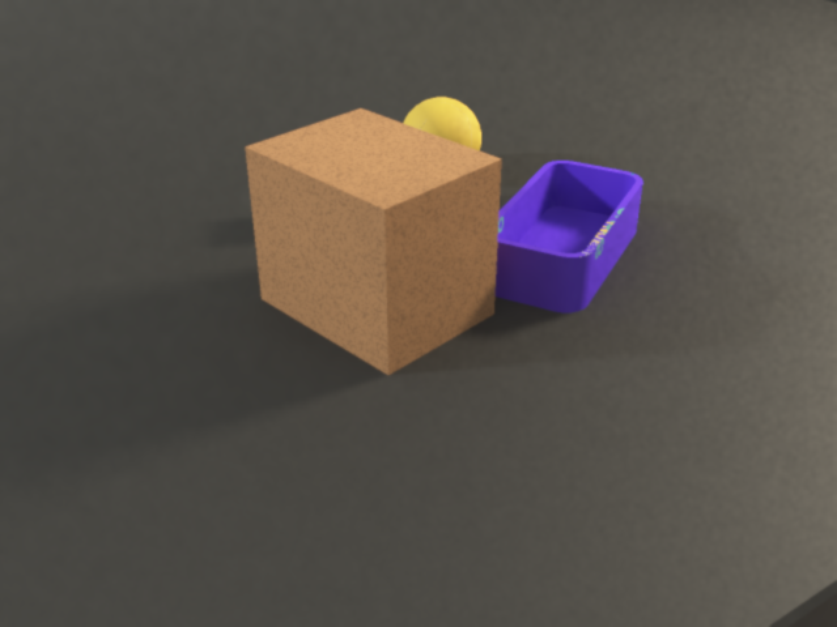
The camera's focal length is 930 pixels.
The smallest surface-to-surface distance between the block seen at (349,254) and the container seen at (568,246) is 0.9cm.
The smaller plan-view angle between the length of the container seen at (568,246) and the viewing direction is 27°.
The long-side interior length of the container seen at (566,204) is 8.1cm.
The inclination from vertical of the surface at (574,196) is 0°.
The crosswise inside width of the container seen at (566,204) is 3.9cm.
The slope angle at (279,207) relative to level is 90°.
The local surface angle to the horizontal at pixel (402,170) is 0°.
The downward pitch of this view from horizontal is 32°.
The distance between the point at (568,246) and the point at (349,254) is 12.3cm.
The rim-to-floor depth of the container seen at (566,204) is 2.2cm.
